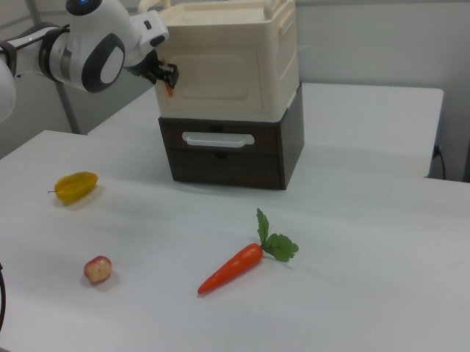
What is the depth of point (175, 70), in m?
1.012
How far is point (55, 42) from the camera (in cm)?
80.3
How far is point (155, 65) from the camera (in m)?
0.979
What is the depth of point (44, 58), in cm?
81.1
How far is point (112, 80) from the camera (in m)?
0.837
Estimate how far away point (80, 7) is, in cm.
76.4
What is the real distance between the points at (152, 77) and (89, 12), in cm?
34.6
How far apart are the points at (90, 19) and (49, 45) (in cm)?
10.2
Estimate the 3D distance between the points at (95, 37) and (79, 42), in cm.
2.8
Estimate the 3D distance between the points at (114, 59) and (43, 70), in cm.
13.8
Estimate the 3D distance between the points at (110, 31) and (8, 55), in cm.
17.5
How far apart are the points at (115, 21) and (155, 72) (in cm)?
21.9
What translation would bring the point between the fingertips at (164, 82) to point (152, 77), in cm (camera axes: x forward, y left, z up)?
-0.7, 2.8, 1.1
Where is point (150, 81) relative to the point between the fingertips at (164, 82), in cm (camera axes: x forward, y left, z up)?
-0.9, 3.1, 0.2
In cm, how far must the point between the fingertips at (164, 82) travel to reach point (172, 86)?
3.4
